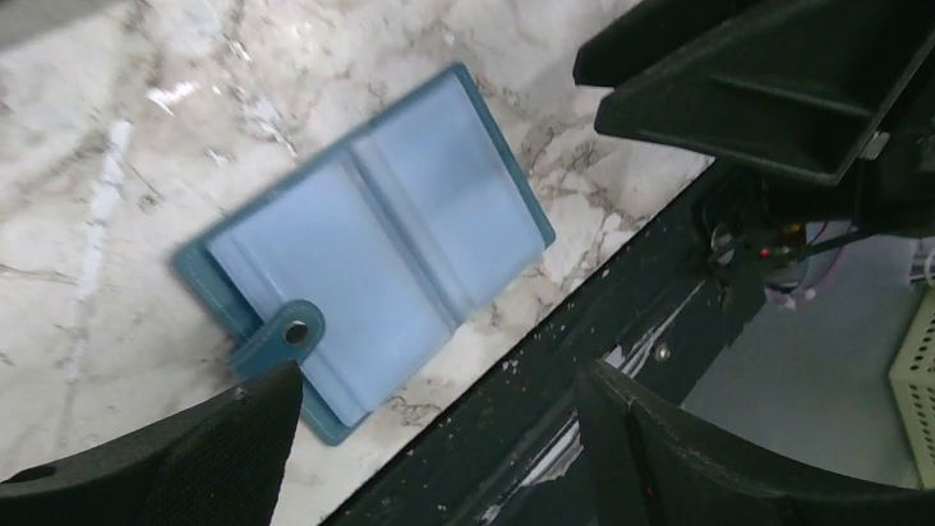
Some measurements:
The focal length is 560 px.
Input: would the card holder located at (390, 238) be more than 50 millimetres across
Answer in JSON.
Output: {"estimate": true}
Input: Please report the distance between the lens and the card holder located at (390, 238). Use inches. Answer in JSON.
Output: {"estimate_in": 9.6}
